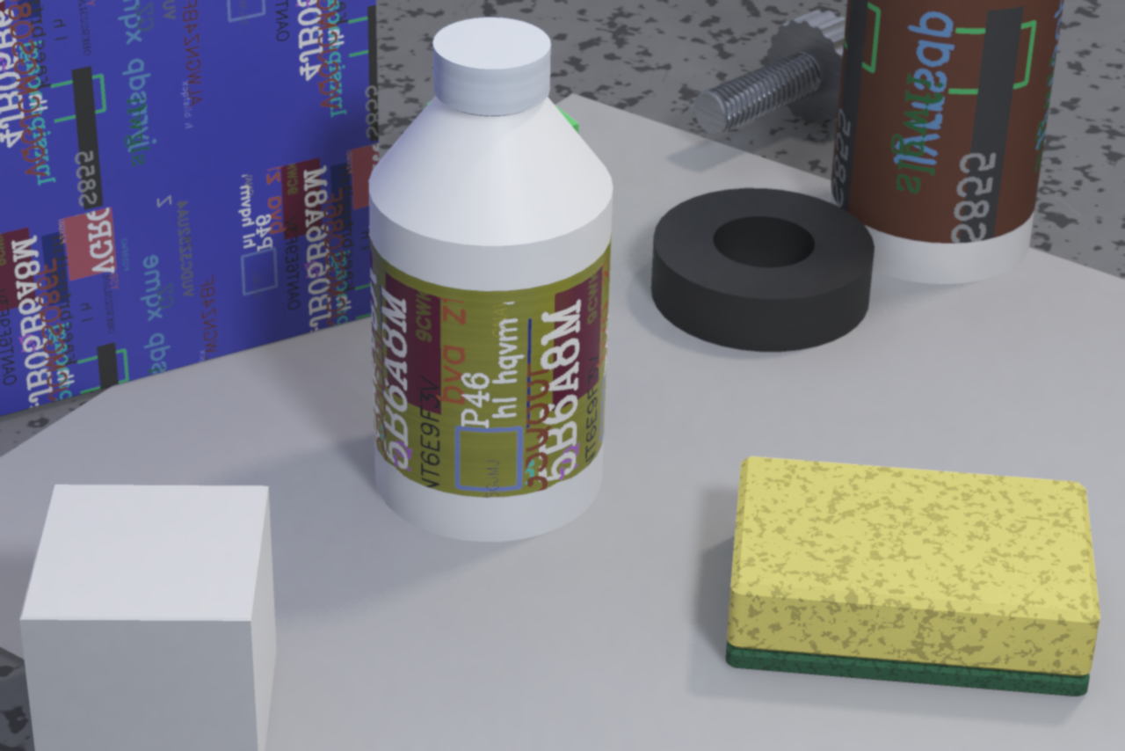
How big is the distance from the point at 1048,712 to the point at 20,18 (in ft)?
1.07

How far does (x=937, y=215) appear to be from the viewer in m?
0.81

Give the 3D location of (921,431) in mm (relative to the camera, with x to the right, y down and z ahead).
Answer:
(105, 16, 755)

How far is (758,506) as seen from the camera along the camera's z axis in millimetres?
676

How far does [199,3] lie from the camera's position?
716 millimetres

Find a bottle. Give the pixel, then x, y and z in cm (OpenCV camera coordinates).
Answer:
[489, 297], at (-1.9, -2.0, 66.2)

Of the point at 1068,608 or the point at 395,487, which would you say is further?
the point at 395,487

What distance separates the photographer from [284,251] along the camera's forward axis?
0.77m

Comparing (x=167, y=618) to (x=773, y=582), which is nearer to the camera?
(x=167, y=618)

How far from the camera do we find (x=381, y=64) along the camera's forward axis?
95.2 centimetres

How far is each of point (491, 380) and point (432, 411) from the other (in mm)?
20

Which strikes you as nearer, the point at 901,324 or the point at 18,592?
the point at 18,592

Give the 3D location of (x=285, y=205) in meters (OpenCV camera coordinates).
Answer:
(-0.082, -0.050, 0.764)

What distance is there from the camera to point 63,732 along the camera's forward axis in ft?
2.00

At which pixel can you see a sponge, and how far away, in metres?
[913, 577], 0.652 metres

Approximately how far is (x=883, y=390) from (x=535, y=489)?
0.13 metres

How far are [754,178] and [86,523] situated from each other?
1.095ft

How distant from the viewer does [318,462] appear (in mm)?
735

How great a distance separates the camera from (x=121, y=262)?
29.33 inches
